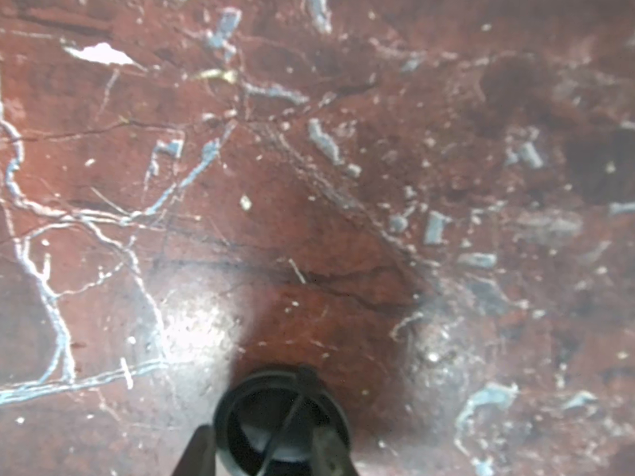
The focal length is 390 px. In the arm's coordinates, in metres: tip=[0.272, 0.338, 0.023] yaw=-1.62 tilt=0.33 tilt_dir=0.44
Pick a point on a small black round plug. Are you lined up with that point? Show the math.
Small black round plug: pixel (280, 428)
Where the gripper would land: (269, 421)
Gap right in the picture ≈ 0.003 m
Gap up in the picture ≈ -0.002 m
Picture right, in the arm's axes = (cos(yaw), sin(yaw)) = (cos(-1.62), sin(-1.62)) = (-0.049, -0.999)
Picture up, in the arm's axes = (-sin(yaw), cos(yaw)) = (0.999, -0.049)
Move = gap right · picture right + gap up · picture up = 0.003 · (-0.049, -0.999) + (-0.002) · (0.999, -0.049) = (-0.002, -0.003) m
New position = tip + move = (0.272, 0.338) + (-0.002, -0.003) = (0.270, 0.335) m
Distance to move = √((-0.002)² + (-0.003)²) = 0.004 m
Lined up (within 0.02 m)? 0.004 < 0.02, so yes
